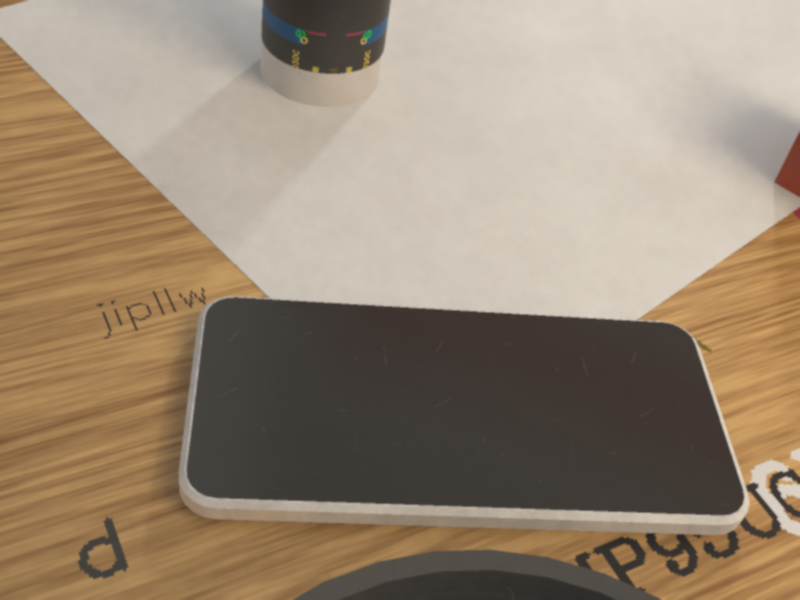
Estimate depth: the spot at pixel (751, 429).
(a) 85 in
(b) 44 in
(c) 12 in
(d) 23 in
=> (c) 12 in
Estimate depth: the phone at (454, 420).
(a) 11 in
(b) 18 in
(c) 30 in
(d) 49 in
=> (a) 11 in
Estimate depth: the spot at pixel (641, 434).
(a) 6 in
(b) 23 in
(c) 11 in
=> (c) 11 in
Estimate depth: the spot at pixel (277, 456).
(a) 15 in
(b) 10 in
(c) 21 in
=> (b) 10 in
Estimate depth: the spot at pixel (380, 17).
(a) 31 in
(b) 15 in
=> (b) 15 in
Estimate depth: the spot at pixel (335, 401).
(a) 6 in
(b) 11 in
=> (b) 11 in
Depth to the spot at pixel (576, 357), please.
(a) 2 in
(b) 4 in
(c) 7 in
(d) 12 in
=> (d) 12 in
